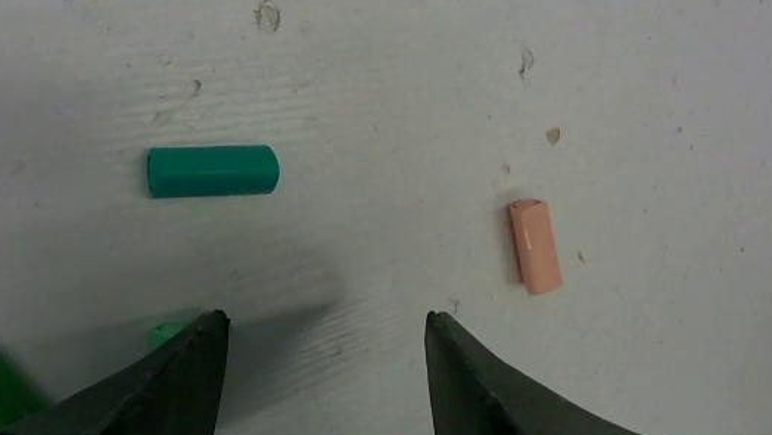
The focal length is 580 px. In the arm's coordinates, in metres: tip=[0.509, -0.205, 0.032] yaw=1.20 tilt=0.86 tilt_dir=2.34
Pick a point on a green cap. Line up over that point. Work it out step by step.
Green cap: pixel (227, 170)
Where the gripper would land: (310, 307)
Offset right in the image: about -0.026 m
Offset up in the image: about 0.038 m
Image right, in the arm's axes = (cos(yaw), sin(yaw)) = (cos(1.20), sin(1.20)) = (0.362, 0.932)
Image up, in the arm's axes = (-sin(yaw), cos(yaw)) = (-0.932, 0.362)
Move = offset right * image right + offset up * image up = -0.026 * (0.362, 0.932) + 0.038 * (-0.932, 0.362) = (-0.045, -0.010) m
New position = tip + move = (0.509, -0.205) + (-0.045, -0.010) = (0.464, -0.215) m
Length of the move = sqrt((-0.045)^2 + (-0.010)^2) = 0.046 m
Lined up to begin with (within 0.02 m)? 0.046 >= 0.02, so no
